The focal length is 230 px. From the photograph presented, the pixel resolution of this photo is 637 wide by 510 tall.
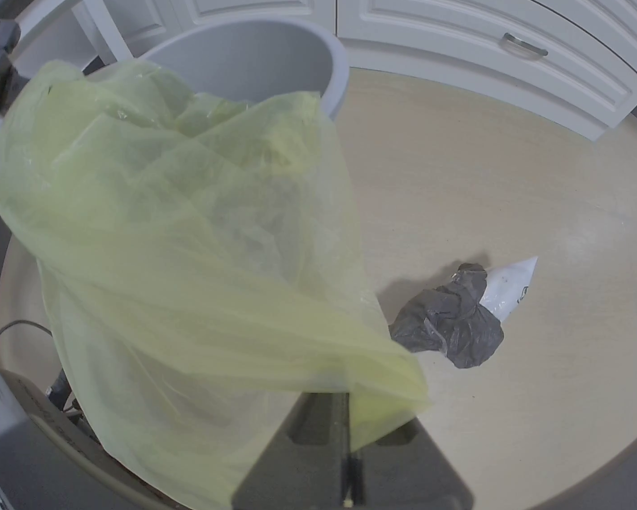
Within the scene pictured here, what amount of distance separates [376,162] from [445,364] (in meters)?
0.33

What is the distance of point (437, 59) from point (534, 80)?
0.24 metres

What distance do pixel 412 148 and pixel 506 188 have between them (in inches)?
7.69

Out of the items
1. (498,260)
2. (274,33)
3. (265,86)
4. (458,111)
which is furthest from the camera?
(458,111)

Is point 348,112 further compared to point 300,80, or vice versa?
point 348,112

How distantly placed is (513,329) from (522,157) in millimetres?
354

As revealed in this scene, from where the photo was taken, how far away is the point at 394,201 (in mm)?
343

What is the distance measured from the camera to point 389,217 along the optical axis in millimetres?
337

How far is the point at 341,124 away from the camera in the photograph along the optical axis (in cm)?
39.5

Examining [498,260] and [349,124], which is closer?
[498,260]

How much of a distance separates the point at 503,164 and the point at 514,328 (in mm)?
308

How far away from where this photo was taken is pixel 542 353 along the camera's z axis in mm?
252

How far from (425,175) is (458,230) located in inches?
4.29

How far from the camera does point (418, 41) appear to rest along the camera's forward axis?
33.6cm

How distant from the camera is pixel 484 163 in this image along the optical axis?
1.151ft

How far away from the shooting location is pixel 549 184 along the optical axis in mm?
327

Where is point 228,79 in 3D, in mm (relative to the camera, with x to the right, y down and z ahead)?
(-102, -183, 203)

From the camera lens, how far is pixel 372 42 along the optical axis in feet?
1.23

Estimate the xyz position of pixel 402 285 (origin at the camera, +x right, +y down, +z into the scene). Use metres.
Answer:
(0.115, 0.044, 0.307)

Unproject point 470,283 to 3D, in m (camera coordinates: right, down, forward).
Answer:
(0.181, 0.037, 0.245)

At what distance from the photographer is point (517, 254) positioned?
300 mm

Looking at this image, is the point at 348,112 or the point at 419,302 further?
the point at 348,112

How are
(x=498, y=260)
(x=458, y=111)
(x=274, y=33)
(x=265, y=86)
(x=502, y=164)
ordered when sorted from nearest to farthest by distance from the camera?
(x=274, y=33) < (x=265, y=86) < (x=498, y=260) < (x=502, y=164) < (x=458, y=111)
